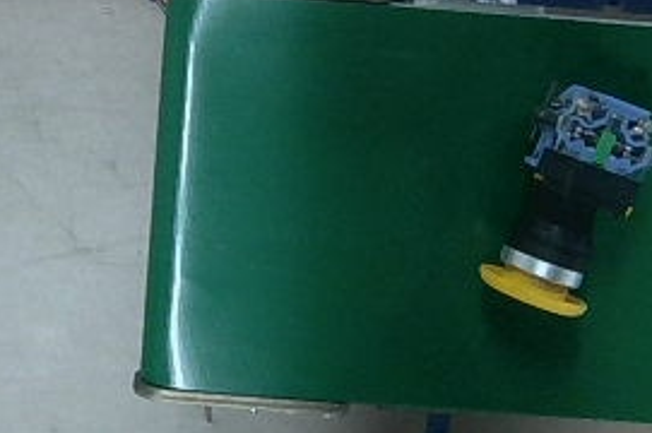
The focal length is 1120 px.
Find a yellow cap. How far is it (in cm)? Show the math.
Pixel: (504, 280)
Endpoints: (479, 269), (584, 312)
Size in the image = sqrt((584 - 479)^2 + (312 - 269)^2) = 113 px
Real size ≈ 3.8 cm
Distance = focal length * real size / size in the image = 1120 * 3.8 / 113 = 37.7 cm
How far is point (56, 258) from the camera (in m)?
0.486
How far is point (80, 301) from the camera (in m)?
0.489
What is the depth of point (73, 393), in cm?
49.7
